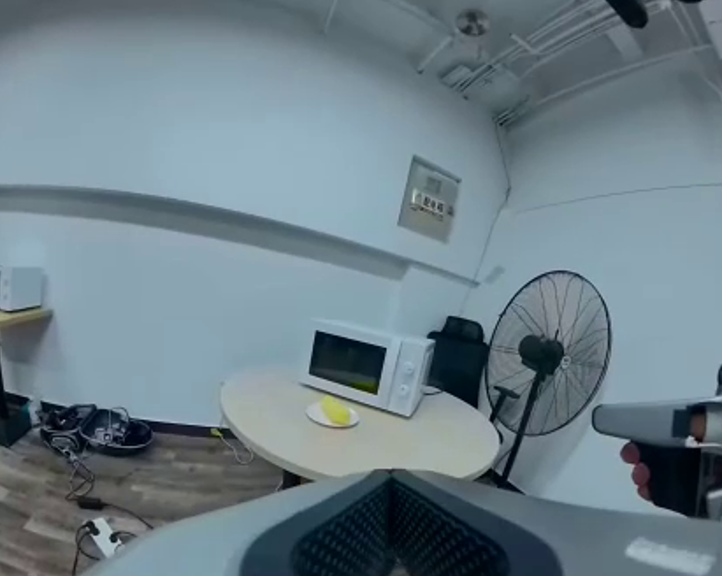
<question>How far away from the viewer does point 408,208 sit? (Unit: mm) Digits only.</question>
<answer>1915</answer>
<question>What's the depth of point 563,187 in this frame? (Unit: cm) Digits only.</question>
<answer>164.5</answer>
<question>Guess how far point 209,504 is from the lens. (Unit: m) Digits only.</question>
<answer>0.942</answer>
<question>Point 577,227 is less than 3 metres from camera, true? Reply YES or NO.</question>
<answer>YES.</answer>
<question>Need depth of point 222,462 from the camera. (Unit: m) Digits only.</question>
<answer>1.295</answer>
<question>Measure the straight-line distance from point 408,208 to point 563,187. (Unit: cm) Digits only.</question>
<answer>116.9</answer>
